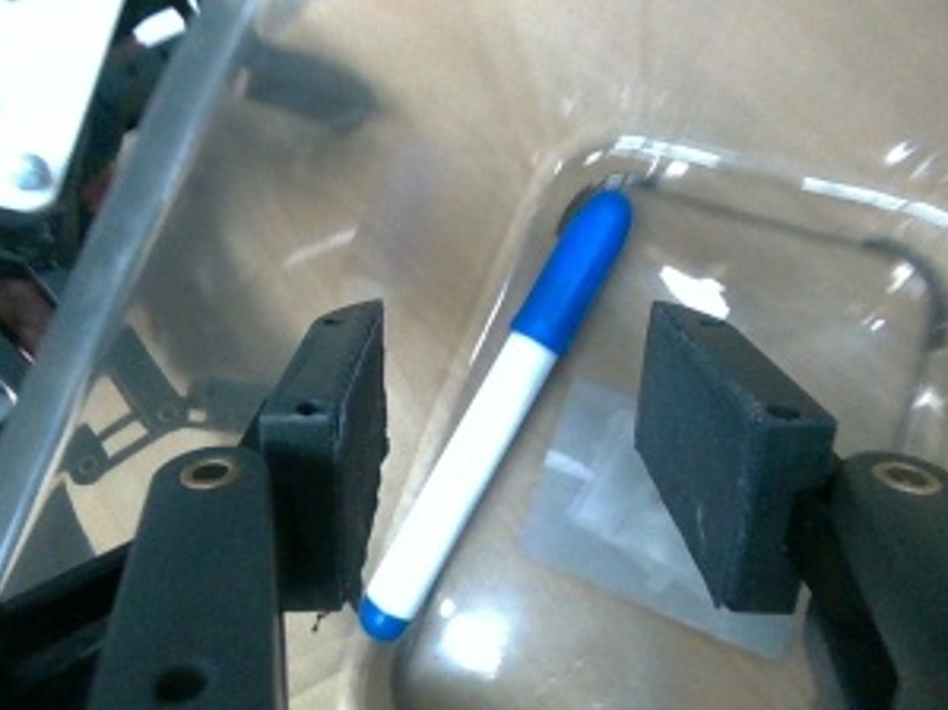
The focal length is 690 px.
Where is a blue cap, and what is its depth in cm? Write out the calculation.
Location: (584, 255)
Endpoints: (537, 339), (618, 192)
Span in pixels = sqrt((618 - 537)^2 + (339 - 192)^2) = 168 px
Actual span ≈ 4.8 cm
Distance = focal length * actual span / span in pixels = 690 * 4.8 / 168 = 19.7 cm
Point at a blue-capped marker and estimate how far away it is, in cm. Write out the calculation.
Location: (562, 296)
Endpoints: (372, 636), (618, 193)
Span in pixels = sqrt((618 - 372)^2 + (636 - 193)^2) = 507 px
Actual span ≈ 13.9 cm
Distance = focal length * actual span / span in pixels = 690 * 13.9 / 507 = 18.9 cm
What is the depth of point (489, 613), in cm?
19.0
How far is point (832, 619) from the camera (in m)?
0.07
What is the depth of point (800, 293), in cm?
18.8
